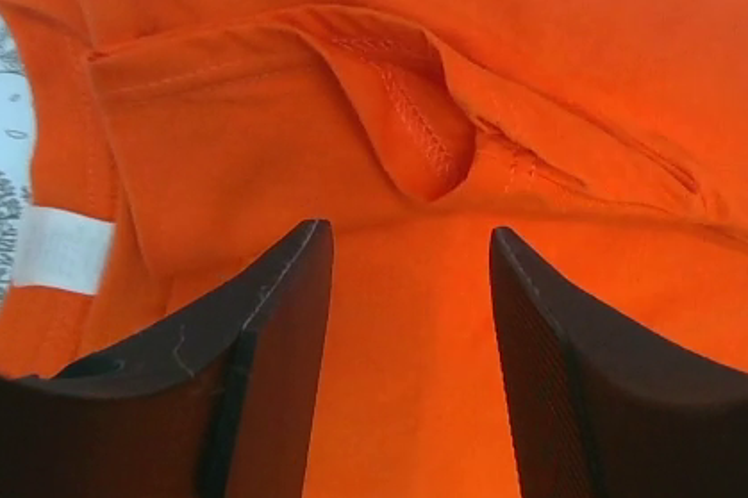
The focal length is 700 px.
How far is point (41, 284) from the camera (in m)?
0.22
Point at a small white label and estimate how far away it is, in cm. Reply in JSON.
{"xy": [61, 247], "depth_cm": 22.2}
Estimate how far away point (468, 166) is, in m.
0.21
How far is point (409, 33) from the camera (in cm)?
20.1
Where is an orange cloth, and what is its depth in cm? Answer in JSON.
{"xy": [275, 34], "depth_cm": 20.8}
